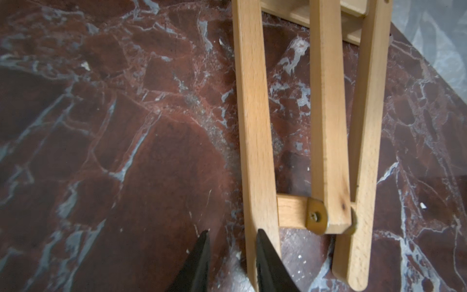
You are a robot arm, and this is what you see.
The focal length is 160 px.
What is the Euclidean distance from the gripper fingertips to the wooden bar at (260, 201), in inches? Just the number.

1.0

